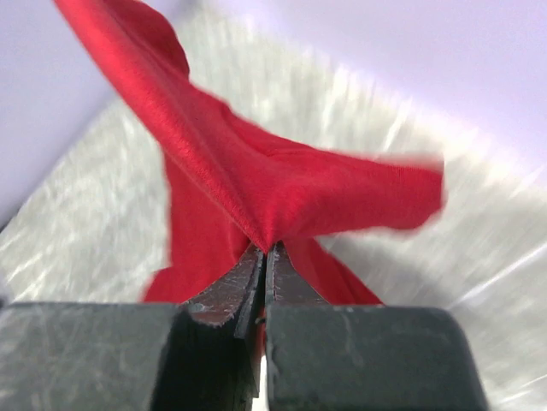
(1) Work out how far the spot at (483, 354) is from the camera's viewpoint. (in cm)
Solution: 35.1
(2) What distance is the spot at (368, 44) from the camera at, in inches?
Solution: 16.8
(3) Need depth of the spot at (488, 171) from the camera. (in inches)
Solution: 16.0
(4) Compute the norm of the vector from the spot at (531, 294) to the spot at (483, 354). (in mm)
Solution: 81
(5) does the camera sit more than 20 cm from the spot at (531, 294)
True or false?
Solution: true
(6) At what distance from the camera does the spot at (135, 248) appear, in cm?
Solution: 56.9
